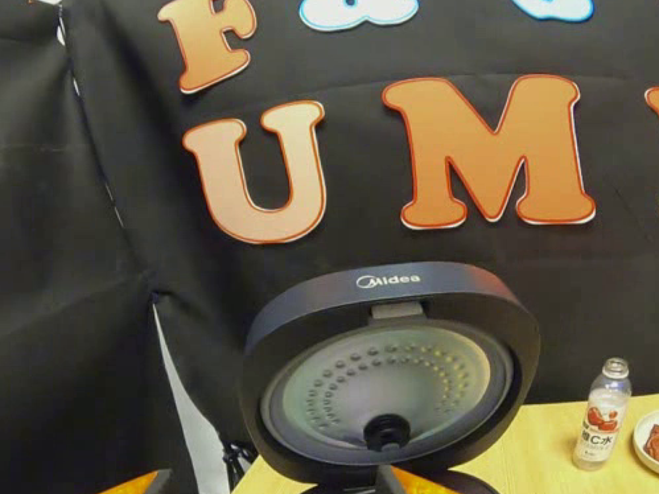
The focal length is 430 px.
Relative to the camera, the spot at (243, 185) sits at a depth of 86 centimetres.
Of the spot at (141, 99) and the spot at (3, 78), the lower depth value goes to the spot at (3, 78).
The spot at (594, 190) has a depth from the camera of 62 centimetres.
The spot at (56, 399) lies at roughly 63 centimetres from the camera.
